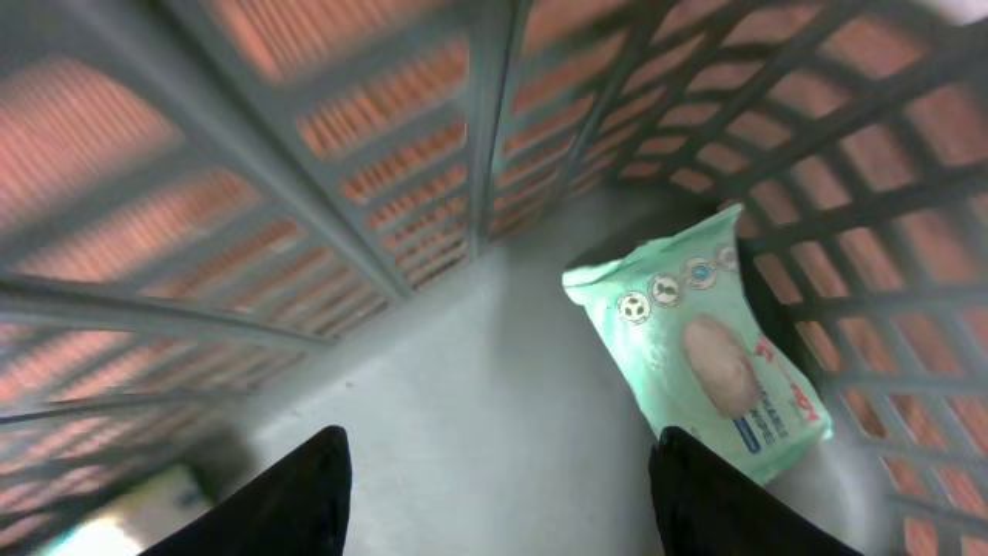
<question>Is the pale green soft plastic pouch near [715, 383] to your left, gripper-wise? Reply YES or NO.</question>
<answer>NO.</answer>
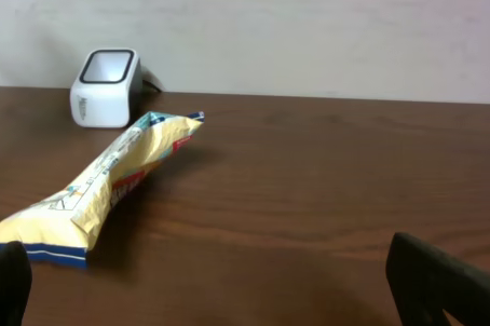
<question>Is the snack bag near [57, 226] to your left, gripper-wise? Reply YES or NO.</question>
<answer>YES.</answer>
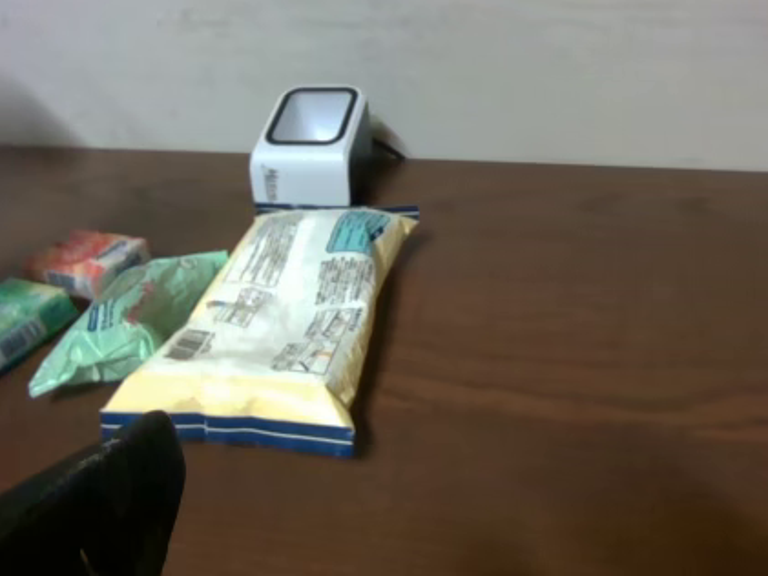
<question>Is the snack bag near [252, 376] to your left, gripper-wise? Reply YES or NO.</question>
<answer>YES.</answer>
